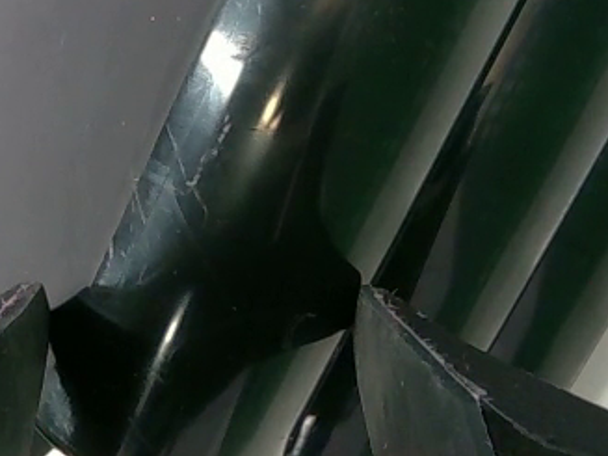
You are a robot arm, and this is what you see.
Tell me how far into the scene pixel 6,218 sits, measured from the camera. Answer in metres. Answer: ~0.163 m.
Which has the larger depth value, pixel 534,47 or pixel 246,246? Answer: Pixel 534,47.
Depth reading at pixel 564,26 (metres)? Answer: ~0.158 m.
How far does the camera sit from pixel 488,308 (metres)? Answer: ~0.177 m.
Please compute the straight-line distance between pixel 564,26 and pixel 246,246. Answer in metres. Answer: ~0.083 m.
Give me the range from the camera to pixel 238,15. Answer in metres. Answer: ~0.125 m.
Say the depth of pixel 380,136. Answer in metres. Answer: ~0.131 m.
